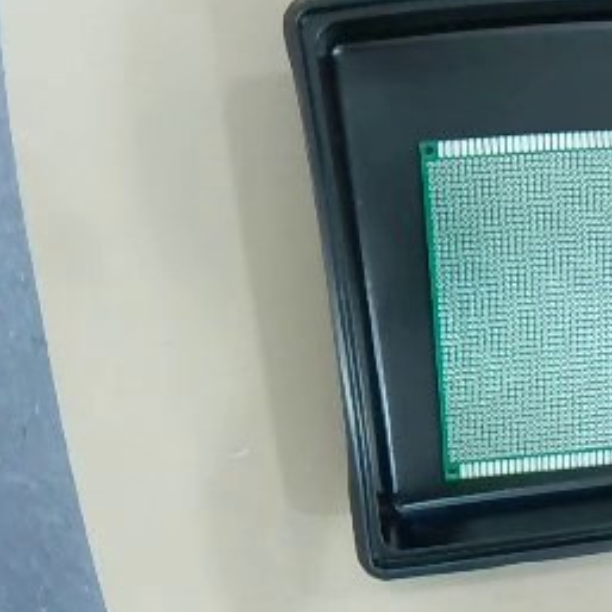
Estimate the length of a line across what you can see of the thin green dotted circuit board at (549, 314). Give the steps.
Physical span ≈ 11.9 cm
Endpoints: (536, 135), (561, 470)
Span in the image = sqrt((561 - 536)^2 + (470 - 135)^2) = 336 px
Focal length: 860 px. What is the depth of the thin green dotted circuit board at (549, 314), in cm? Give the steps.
Depth = focal length * physical span / span in the image = 860 * 11.9 / 336 = 30.5 cm
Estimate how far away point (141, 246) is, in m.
0.286
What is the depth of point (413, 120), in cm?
26.8
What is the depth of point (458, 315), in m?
0.290
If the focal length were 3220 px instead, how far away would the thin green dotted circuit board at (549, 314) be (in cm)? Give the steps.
Depth = focal length * physical span / span in the image = 3220 * 11.9 / 336 = 114.0 cm
